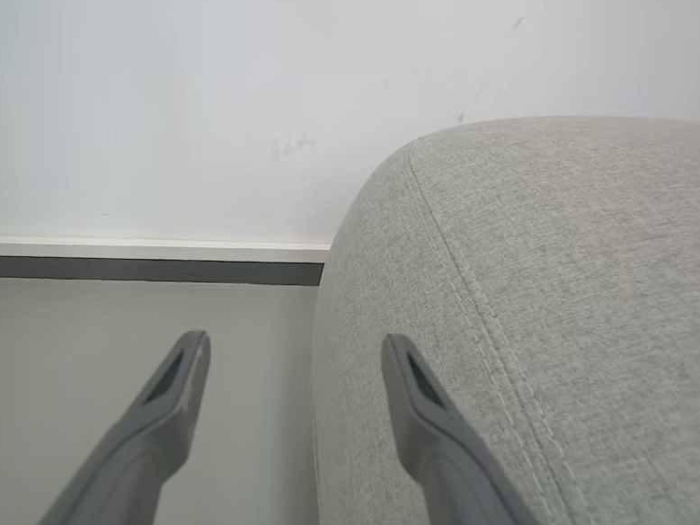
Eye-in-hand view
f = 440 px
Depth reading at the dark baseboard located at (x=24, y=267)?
~537 mm
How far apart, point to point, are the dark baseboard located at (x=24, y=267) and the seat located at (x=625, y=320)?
~655 mm
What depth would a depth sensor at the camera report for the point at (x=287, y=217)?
~550 mm
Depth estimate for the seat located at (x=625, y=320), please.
~138 mm
